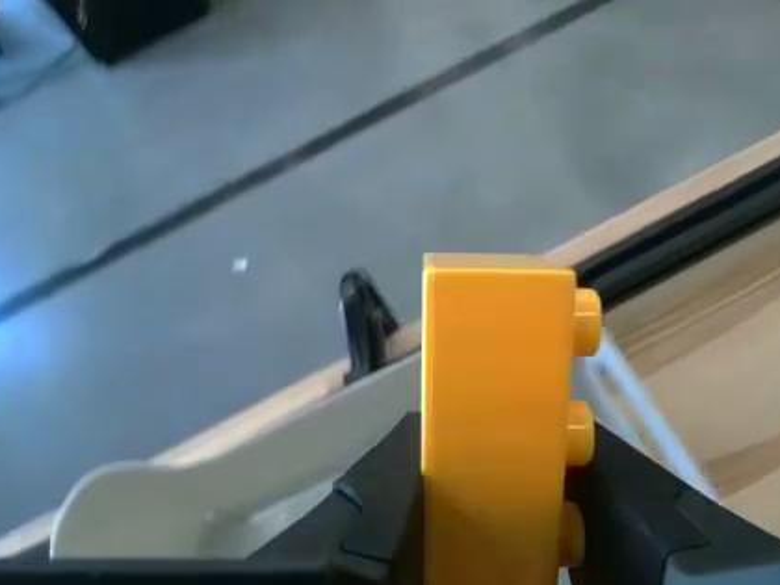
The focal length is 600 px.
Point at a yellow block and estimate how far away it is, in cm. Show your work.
Location: (496, 446)
Edge pixels: (422, 461), (589, 461)
Span in pixels = 589 - 422 = 167 px
True span ≈ 2.3 cm
Depth = focal length × true span / span in pixels = 600 × 2.3 / 167 = 8.3 cm
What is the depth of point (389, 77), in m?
1.862
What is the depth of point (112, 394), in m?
1.520
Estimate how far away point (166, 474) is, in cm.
24.2
